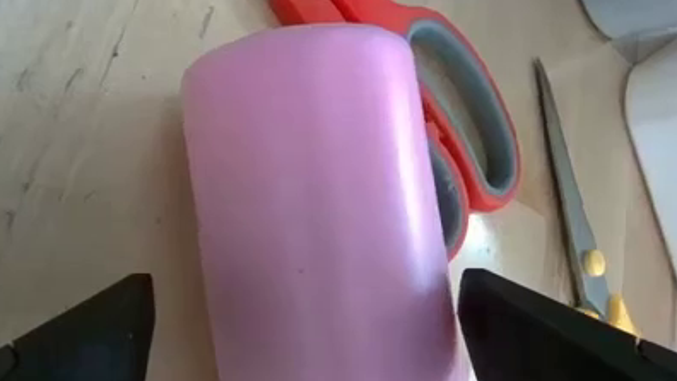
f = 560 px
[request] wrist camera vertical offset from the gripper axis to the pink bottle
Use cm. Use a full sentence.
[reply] The TCP, moving up or down in the tool frame to center on the pink bottle, needs to go 1.7cm up.
